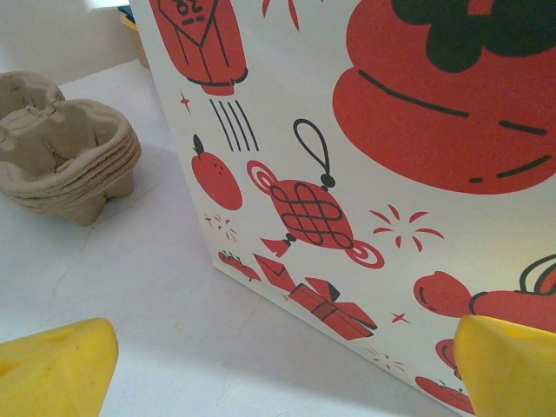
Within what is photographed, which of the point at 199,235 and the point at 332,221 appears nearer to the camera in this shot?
the point at 332,221

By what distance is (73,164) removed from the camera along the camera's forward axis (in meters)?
0.254

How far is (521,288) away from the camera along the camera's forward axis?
0.105 metres

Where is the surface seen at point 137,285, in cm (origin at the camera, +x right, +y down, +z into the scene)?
(-10.8, 5.9, 26.1)

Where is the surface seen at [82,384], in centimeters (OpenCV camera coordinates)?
(-4.7, 4.2, 8.1)

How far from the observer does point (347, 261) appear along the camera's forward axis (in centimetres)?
15.2

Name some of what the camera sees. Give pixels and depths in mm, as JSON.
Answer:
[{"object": "printed bag wall", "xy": [347, 200], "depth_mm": 125}]

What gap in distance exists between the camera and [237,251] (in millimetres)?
222

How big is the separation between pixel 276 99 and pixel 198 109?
50 millimetres

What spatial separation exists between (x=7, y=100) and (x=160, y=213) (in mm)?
219

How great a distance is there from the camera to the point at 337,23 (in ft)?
0.281

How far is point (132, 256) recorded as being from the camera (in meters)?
0.279

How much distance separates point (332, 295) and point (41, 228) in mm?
273

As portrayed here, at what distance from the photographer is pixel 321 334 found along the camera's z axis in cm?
22.8

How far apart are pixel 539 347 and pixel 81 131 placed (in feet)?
1.179

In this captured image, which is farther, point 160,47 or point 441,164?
point 160,47

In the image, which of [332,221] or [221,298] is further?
[221,298]

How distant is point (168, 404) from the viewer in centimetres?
20.5
